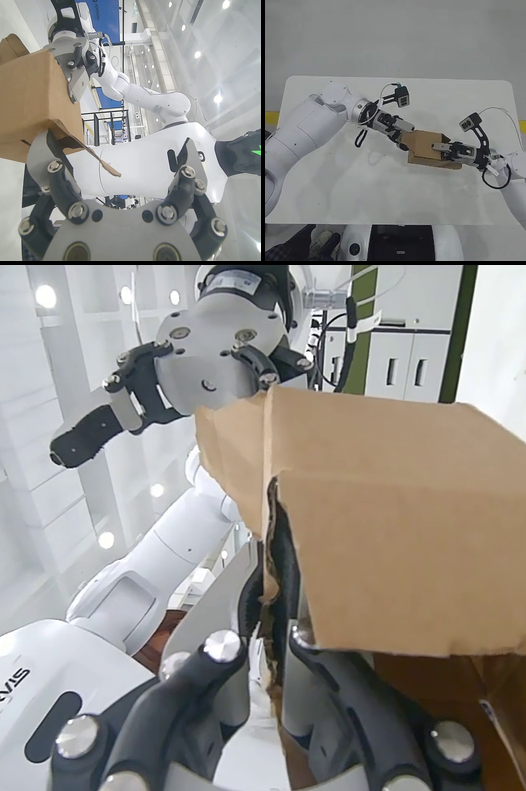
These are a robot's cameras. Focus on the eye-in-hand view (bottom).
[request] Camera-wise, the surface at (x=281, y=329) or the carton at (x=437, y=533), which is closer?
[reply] the carton at (x=437, y=533)
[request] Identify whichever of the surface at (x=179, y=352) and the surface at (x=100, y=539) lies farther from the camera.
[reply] the surface at (x=100, y=539)
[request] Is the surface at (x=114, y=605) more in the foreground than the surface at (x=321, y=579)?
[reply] no
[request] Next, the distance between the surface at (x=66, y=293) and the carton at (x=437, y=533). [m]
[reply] roughly 5.331 m
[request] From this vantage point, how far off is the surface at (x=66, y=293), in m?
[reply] roughly 4.196 m
